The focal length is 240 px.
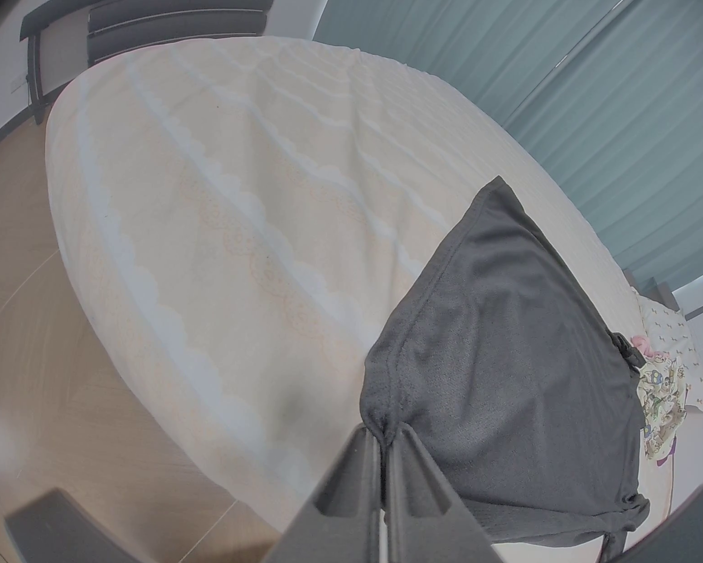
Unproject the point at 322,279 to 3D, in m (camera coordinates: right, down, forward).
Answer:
(-0.017, -0.001, 0.137)

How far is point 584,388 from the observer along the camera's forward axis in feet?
0.571

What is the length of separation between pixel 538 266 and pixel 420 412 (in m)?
0.262

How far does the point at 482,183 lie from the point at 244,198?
340 mm

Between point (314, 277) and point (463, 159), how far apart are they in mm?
356

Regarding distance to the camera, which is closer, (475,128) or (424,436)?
(424,436)

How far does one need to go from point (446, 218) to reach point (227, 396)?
23.0cm

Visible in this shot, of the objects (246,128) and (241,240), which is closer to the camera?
(241,240)

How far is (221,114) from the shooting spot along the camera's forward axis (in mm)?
184

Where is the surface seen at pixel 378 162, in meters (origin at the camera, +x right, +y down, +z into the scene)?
(0.025, -0.123, 0.230)

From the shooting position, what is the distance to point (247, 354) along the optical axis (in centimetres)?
10.4

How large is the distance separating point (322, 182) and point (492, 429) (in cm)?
21.4

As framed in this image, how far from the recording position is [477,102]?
112.9 centimetres

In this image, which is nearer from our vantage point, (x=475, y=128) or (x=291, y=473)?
(x=291, y=473)

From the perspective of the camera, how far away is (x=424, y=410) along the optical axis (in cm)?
10.6

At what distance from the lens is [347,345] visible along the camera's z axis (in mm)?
122

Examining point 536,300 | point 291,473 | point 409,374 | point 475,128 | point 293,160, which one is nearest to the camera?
point 291,473

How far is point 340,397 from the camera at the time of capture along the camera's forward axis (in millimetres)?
107

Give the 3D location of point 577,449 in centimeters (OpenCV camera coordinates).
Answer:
(21.8, 16.2, 12.9)

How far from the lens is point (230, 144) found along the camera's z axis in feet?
0.547

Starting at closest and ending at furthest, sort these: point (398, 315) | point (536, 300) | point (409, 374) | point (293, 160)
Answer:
point (409, 374) → point (398, 315) → point (293, 160) → point (536, 300)

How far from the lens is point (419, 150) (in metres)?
0.288

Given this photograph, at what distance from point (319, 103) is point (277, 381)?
308mm
